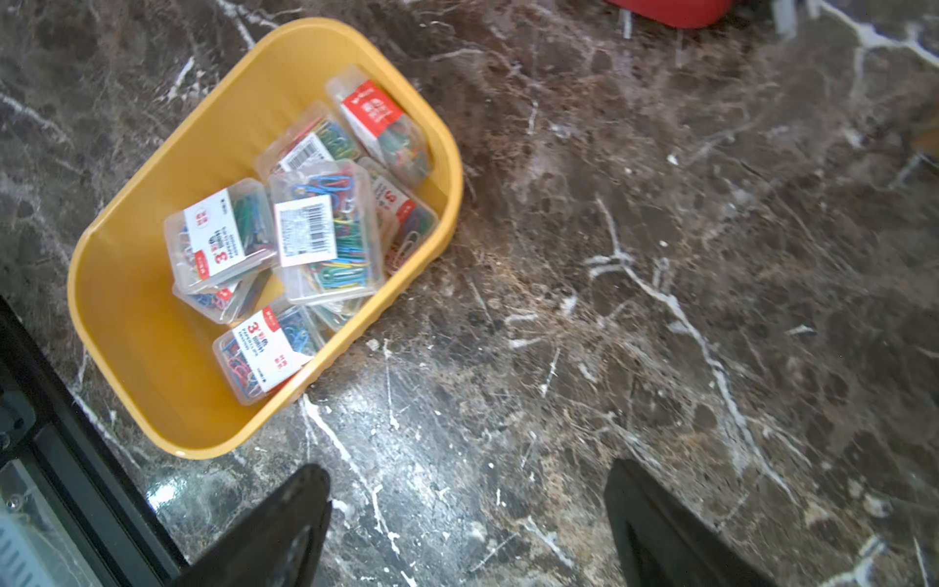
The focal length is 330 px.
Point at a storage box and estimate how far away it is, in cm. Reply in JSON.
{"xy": [132, 330], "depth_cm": 21.9}
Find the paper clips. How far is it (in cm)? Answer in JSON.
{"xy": [325, 229], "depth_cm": 17.6}
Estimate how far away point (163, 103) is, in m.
0.282
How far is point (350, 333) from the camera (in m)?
0.186
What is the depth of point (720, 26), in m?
0.236
